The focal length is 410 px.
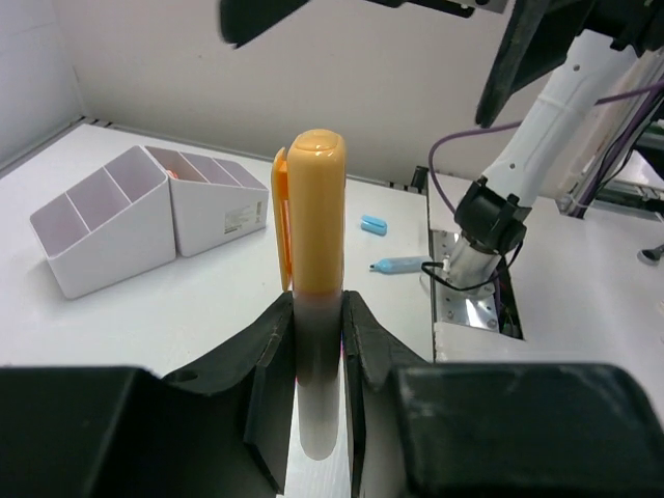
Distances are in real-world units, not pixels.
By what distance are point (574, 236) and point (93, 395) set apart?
0.873 meters

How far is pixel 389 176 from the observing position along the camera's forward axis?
2.869 feet

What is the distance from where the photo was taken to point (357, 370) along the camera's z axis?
76 mm

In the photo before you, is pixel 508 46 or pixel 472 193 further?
pixel 472 193

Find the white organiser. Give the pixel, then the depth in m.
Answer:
(126, 222), 0.471 m

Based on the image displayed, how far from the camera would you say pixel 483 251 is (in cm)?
54.7

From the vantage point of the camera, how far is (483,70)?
27.82 inches

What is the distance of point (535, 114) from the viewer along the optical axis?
1.478 feet

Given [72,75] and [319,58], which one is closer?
[319,58]

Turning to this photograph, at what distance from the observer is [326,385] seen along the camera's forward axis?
5.47 inches

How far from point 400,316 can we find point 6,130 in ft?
2.437

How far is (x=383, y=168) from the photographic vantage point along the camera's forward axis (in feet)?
2.833

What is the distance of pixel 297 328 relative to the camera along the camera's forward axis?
12.1 cm

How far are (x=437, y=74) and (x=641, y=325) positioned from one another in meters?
0.528

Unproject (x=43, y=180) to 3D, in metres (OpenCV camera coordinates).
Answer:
(-0.471, -0.120, 0.646)

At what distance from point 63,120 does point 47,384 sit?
0.987 m

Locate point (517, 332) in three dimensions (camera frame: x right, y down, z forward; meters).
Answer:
(0.253, 0.109, 0.560)

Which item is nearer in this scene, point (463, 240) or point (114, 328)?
point (114, 328)
